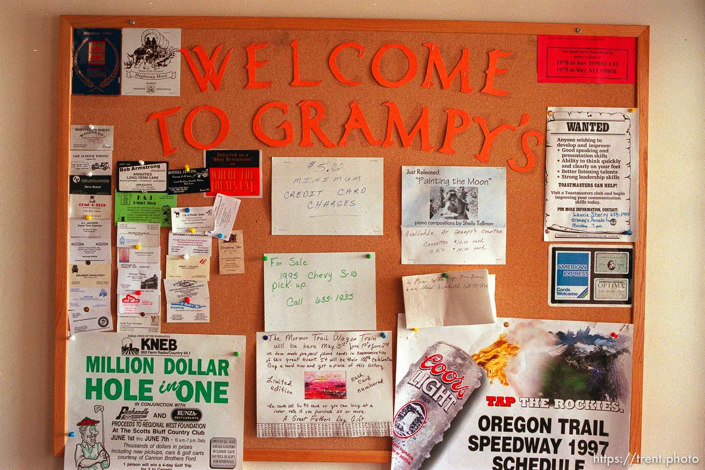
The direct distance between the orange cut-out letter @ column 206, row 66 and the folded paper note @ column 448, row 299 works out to 69.8 cm.
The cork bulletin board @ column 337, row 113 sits 115.1 cm from the camera.
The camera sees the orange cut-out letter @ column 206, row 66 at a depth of 114.7 cm.
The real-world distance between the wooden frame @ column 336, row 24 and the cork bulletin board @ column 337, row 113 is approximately 18.6 cm.
